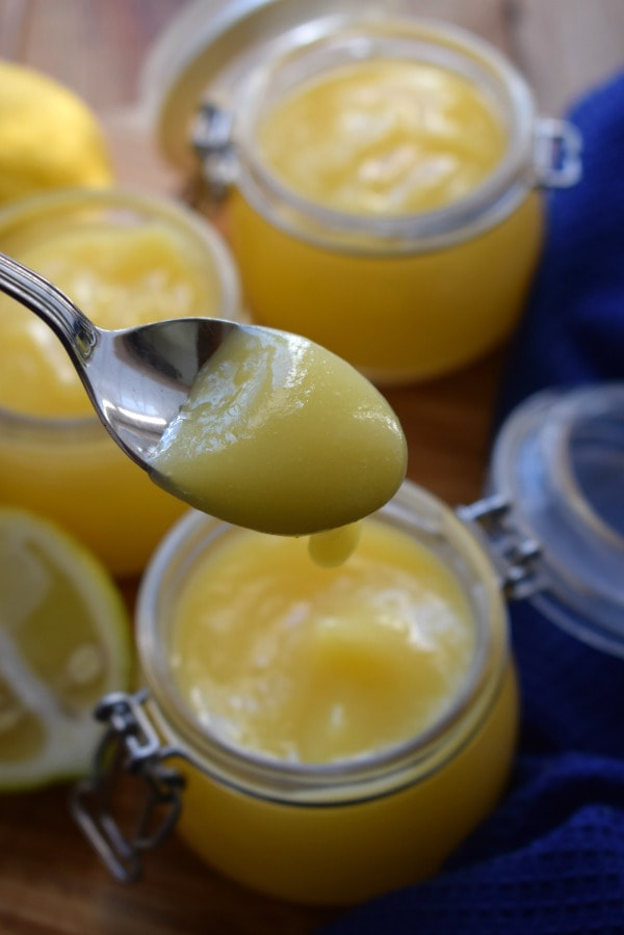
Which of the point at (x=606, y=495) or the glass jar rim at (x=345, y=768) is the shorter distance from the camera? The glass jar rim at (x=345, y=768).
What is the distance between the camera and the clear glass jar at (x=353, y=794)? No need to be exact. 358 millimetres.
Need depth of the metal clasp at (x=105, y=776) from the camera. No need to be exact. 404 millimetres.
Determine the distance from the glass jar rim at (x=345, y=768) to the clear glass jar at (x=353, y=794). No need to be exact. 7 millimetres.
